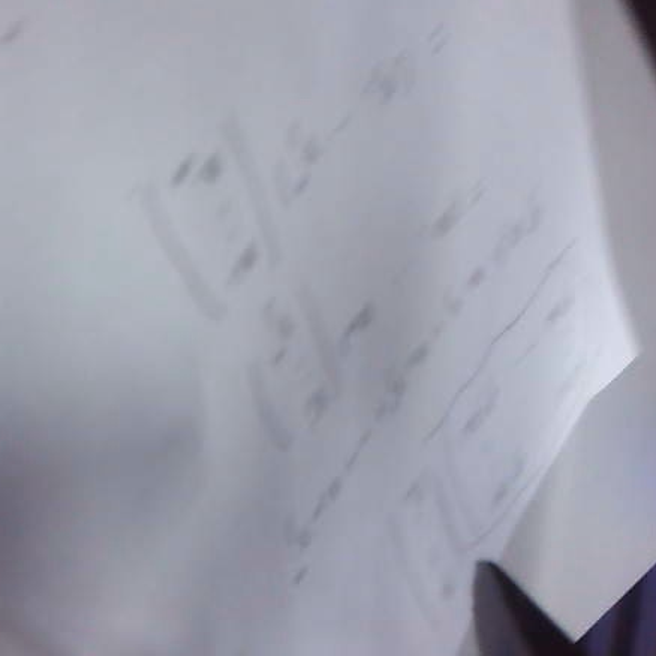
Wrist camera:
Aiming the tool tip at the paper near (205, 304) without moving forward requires 4 millimeters to the left and 18 millimeters up.
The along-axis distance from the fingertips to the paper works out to 43 millimeters.
